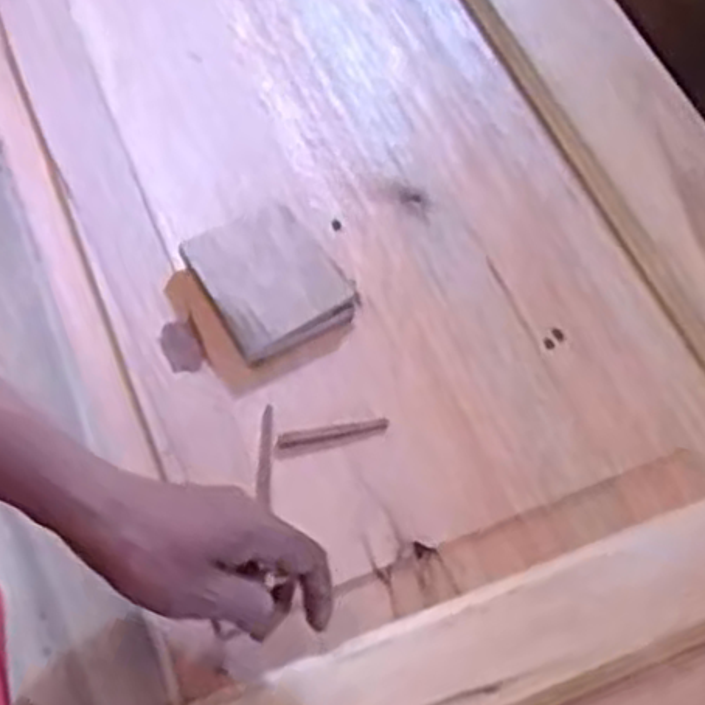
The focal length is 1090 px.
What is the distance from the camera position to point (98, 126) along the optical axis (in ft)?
2.594

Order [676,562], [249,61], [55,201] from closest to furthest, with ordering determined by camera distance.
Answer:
[676,562] → [55,201] → [249,61]

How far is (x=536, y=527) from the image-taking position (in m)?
0.680

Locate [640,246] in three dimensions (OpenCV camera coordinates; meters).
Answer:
(0.209, -0.080, 0.808)

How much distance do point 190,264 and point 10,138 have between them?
0.178 meters

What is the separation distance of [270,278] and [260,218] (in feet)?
0.171

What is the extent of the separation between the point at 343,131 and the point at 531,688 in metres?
0.412

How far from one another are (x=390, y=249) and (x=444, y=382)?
0.356 feet

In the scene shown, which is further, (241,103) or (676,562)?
(241,103)

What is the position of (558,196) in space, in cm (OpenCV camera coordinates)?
(15.2, -11.8, 81.9)

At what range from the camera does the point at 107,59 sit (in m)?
0.828

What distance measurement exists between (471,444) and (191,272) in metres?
0.215

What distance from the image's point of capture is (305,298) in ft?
2.321

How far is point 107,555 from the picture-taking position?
1.678ft

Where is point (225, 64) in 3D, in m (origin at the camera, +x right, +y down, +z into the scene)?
(-0.100, -0.227, 0.836)

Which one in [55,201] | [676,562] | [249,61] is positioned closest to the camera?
[676,562]

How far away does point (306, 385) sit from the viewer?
0.702m

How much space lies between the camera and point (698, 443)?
2.388 ft

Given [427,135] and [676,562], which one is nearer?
[676,562]

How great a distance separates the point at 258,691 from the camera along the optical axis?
61.1 centimetres

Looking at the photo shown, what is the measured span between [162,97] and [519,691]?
489 millimetres

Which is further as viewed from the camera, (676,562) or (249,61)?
(249,61)

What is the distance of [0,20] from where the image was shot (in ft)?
2.726
